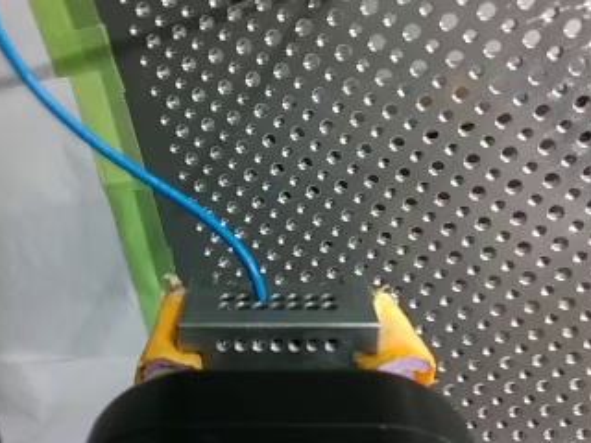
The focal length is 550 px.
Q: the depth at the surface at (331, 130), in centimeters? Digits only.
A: 35.7
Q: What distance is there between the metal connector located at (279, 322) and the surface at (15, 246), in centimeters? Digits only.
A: 43.7
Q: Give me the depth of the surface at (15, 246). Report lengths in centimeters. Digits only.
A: 47.5
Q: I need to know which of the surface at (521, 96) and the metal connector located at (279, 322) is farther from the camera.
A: surface at (521, 96)
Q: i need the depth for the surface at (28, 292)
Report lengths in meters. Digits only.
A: 0.493
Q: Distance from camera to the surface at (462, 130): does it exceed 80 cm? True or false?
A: False.
